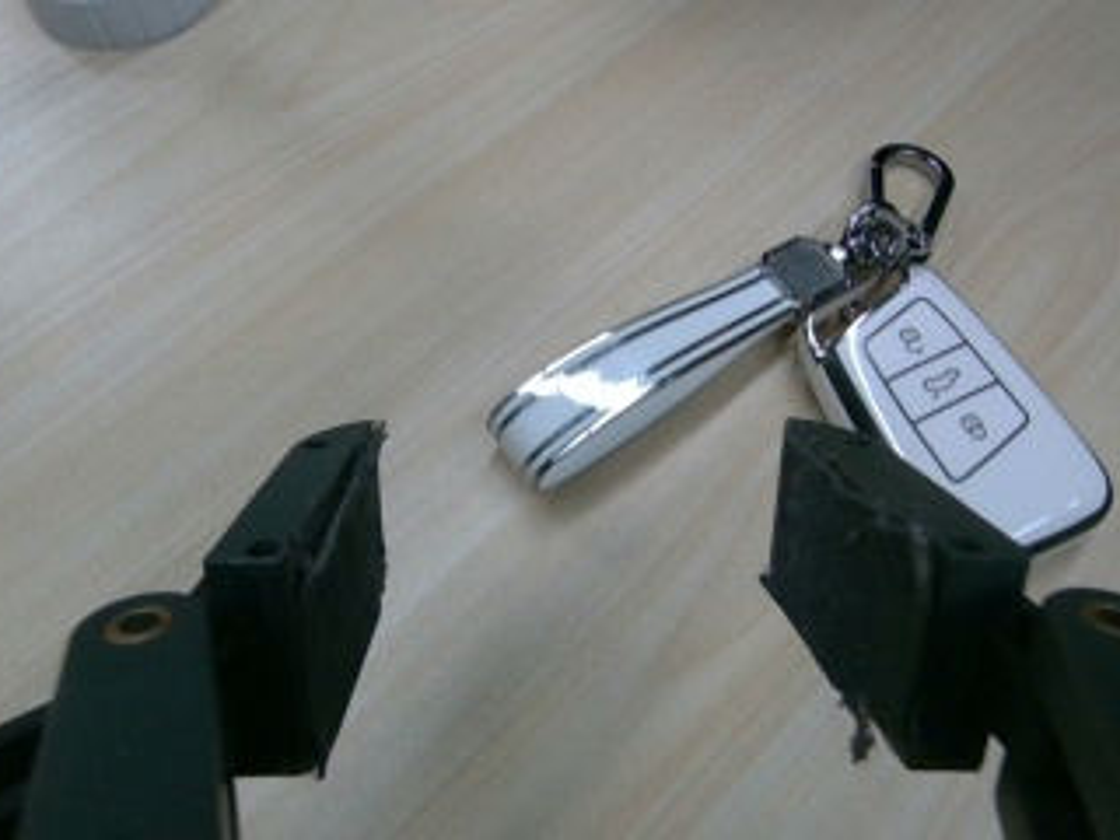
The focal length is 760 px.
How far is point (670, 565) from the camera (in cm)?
15.4
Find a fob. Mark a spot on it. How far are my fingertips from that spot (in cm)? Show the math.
Where the fingertips would meet: pixel (586, 470), depth: about 11.4 cm
Fob: pixel (922, 379), depth: about 15.5 cm
Forward = object depth - fingertip depth = 15.5 - 11.4 = 4.1 cm
Right of the fingertips: about 7.2 cm
Down from the fingertips: about -1.6 cm
Distance = sqrt(forward^2 + right^2 + down^2) = sqrt(4.1^2 + 7.2^2 + (-1.6)^2) = 8.4 cm
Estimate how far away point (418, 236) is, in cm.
19.3
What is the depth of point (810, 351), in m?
0.166
